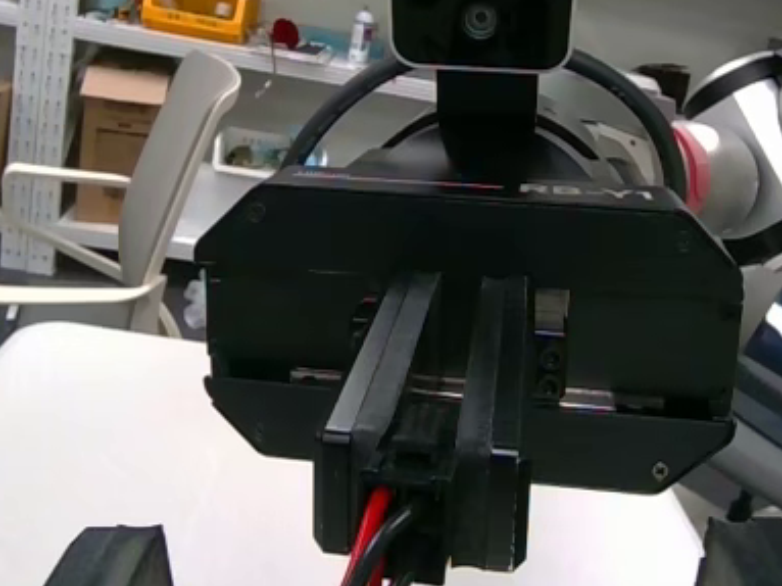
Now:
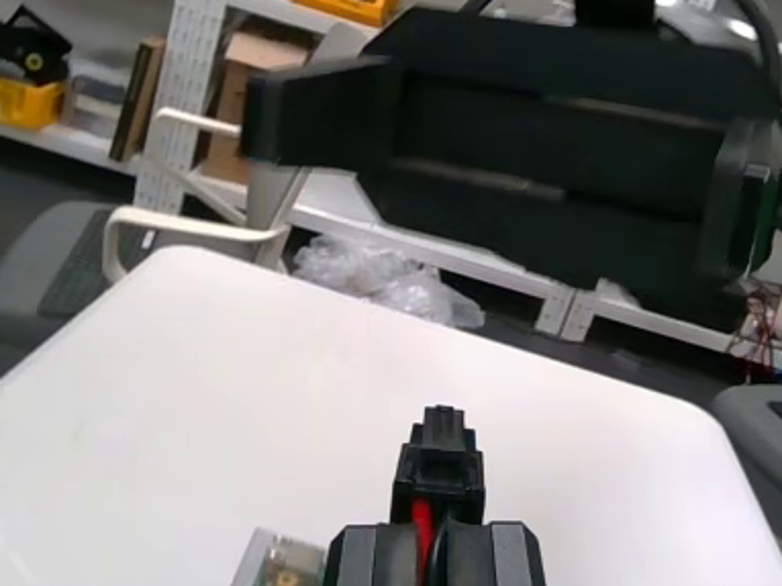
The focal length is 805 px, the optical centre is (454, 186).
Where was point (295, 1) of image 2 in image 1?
[148, 26]
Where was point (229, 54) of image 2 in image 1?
[84, 89]
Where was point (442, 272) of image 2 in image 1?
hidden
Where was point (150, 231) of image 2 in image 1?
[12, 306]
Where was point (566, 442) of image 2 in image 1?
hidden
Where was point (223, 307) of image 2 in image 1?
[97, 388]
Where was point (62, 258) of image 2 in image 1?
out of view
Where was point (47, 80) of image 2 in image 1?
out of view
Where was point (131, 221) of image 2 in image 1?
out of view
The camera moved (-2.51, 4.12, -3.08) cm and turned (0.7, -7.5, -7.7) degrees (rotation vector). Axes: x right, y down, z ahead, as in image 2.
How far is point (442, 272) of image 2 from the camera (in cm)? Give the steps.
In image 1: hidden, so can't triangulate
Estimated depth ≈ 301.2 cm
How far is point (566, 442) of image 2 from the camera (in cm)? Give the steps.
In image 1: hidden, so can't triangulate
Estimated depth ≈ 84.8 cm
